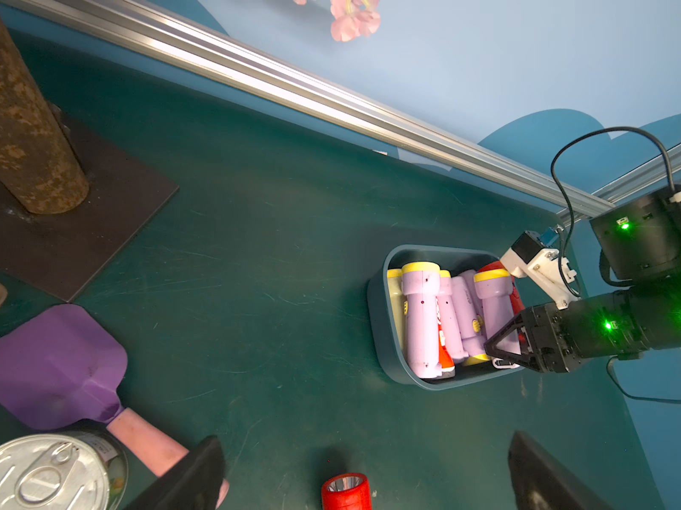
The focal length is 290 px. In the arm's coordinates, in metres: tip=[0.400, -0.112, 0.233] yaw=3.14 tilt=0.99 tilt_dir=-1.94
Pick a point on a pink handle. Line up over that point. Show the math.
Pink handle: pixel (153, 447)
Going straight down, the gripper lands at: (256, 417)
Gap right in the image ≈ -0.076 m
Gap up in the image ≈ -0.017 m
Image right, in the arm's axes = (cos(yaw), sin(yaw)) = (cos(3.14), sin(3.14)) = (-1.000, 0.002)
Image up, in the arm's axes = (-sin(yaw), cos(yaw)) = (-0.002, -1.000)
Move = gap right × image right + gap up × image up = -0.076 × (-1.000, 0.002) + (-0.017) × (-0.002, -1.000) = (0.076, 0.017) m
Goal = tip + move = (0.400, -0.112) + (0.076, 0.017) = (0.476, -0.095) m
Length of the move = √(0.076² + 0.017²) = 0.078 m
Lined up before moving (within 0.02 m)? 0.078 ≥ 0.02, so no
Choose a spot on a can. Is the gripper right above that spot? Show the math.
Can: pixel (65, 470)
Going straight down, the gripper lands at: (256, 417)
Gap right in the image ≈ -0.115 m
Gap up in the image ≈ -0.024 m
Image right, in the arm's axes = (cos(yaw), sin(yaw)) = (cos(3.14), sin(3.14)) = (-1.000, 0.002)
Image up, in the arm's axes = (-sin(yaw), cos(yaw)) = (-0.002, -1.000)
Move = gap right × image right + gap up × image up = -0.115 × (-1.000, 0.002) + (-0.024) × (-0.002, -1.000) = (0.115, 0.024) m
Goal = tip + move = (0.400, -0.112) + (0.115, 0.024) = (0.515, -0.088) m
Length of the move = √(0.115² + 0.024²) = 0.117 m
Lined up (within 0.02 m)? 0.117 ≥ 0.02, so no
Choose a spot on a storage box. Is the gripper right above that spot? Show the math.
Storage box: pixel (454, 259)
Going straight down, the gripper lands at: (256, 417)
Gap right in the image ≈ 0.243 m
Gap up in the image ≈ 0.191 m
Image right, in the arm's axes = (cos(yaw), sin(yaw)) = (cos(3.14), sin(3.14)) = (-1.000, 0.002)
Image up, in the arm's axes = (-sin(yaw), cos(yaw)) = (-0.002, -1.000)
Move = gap right × image right + gap up × image up = 0.243 × (-1.000, 0.002) + 0.191 × (-0.002, -1.000) = (-0.243, -0.191) m
Goal = tip + move = (0.400, -0.112) + (-0.243, -0.191) = (0.157, -0.303) m
Length of the move = √((-0.243)² + (-0.191)²) = 0.309 m
Lined up (within 0.02 m)? 0.309 ≥ 0.02, so no
